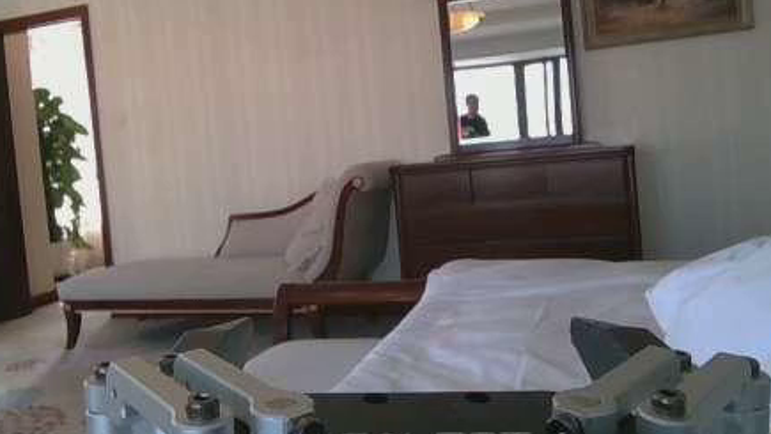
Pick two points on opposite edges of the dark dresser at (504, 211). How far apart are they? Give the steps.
True size ≈ 113.4 cm
Opposite edges: (398, 220), (637, 200)
Apparent size = √((637 − 398)² + (220 − 200)²) = 240 px
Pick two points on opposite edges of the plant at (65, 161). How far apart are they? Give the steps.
True size ≈ 107.2 cm
Opposite edges: (58, 95), (74, 243)
Apparent size = √((74 − 58)² + (243 − 95)²) = 149 px
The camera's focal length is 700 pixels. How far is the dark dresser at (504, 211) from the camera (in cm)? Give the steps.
Depth = focal length × true size ÷ apparent size = 700 × 113.4 ÷ 240 = 330.8 cm
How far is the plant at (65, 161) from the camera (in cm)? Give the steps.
Depth = focal length × true size ÷ apparent size = 700 × 107.2 ÷ 149 = 503.6 cm
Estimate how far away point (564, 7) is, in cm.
364.7
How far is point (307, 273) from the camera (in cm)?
339.3
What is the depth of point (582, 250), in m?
3.26
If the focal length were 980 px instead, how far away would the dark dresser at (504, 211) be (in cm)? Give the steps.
Depth = focal length × true size ÷ apparent size = 980 × 113.4 ÷ 240 = 463.1 cm
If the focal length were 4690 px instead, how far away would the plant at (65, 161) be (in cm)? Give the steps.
Depth = focal length × true size ÷ apparent size = 4690 × 107.2 ÷ 149 = 3374.3 cm
